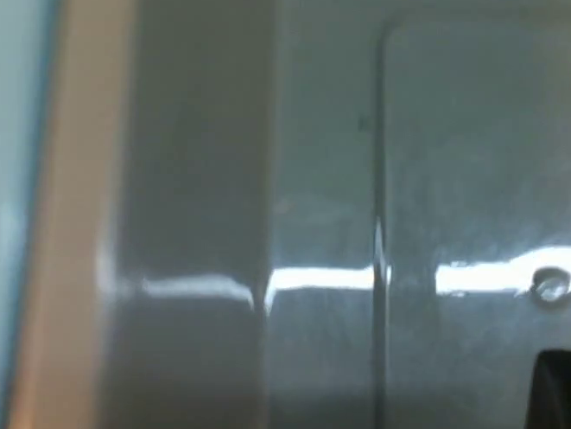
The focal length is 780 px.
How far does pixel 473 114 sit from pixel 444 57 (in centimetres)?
2.0

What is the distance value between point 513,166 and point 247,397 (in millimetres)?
98

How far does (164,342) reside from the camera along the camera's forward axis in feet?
0.55

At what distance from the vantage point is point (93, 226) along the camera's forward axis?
138 mm

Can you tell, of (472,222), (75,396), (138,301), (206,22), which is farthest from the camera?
(472,222)

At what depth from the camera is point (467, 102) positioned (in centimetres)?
22.5

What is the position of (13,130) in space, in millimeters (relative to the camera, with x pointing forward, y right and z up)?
(142, -48, 15)

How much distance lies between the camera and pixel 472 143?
22.2cm

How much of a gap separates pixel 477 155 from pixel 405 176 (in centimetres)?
2.2

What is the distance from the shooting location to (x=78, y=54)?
0.472 feet

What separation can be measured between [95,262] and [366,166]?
0.10 meters

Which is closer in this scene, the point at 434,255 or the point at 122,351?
the point at 122,351

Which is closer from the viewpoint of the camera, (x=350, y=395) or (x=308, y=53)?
(x=350, y=395)

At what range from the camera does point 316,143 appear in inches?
8.89

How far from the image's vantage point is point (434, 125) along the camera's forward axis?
225mm

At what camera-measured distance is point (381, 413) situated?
0.21 m

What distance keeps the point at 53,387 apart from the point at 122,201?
3.5cm

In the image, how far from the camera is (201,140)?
192 millimetres

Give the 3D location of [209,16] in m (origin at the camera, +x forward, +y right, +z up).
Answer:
(0.198, -0.019, 0.050)

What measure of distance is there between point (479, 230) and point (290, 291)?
0.06 m

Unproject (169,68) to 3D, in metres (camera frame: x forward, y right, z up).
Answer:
(0.172, -0.025, 0.032)

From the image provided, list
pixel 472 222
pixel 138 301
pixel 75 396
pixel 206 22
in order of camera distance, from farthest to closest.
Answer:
1. pixel 472 222
2. pixel 206 22
3. pixel 138 301
4. pixel 75 396

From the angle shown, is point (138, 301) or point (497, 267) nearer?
point (138, 301)
